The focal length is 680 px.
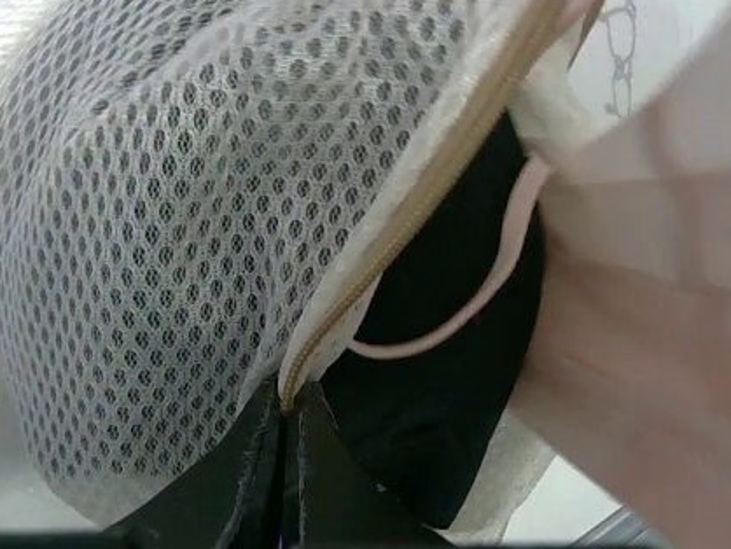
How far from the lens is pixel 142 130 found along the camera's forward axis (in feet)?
0.47

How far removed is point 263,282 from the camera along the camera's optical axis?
14.8cm

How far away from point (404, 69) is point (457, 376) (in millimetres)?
73

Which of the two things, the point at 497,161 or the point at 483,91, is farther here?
the point at 497,161

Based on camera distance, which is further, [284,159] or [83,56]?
[83,56]

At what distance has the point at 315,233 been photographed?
0.14m

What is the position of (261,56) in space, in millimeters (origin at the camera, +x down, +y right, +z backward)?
(-46, -22, -144)

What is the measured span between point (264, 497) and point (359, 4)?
105 millimetres

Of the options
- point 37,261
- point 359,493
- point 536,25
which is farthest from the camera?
point 37,261

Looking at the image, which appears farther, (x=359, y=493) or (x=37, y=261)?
(x=37, y=261)

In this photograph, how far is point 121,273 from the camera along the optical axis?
5.84 inches

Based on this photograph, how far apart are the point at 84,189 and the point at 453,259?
0.08 meters

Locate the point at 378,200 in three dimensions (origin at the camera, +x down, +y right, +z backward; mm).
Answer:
(-15, 3, -138)

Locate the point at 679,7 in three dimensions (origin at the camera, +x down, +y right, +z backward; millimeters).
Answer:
(-133, 156, -343)

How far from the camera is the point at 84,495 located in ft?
0.53

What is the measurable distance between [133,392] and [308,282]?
0.05 meters

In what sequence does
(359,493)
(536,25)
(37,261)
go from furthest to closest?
(37,261) > (536,25) > (359,493)

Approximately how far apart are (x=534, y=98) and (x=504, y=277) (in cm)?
4.3

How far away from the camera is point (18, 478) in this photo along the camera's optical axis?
0.18 meters

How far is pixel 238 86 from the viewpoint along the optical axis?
0.14 m

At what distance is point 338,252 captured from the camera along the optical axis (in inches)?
5.50

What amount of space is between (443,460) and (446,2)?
0.10 m

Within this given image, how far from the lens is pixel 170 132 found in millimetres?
144
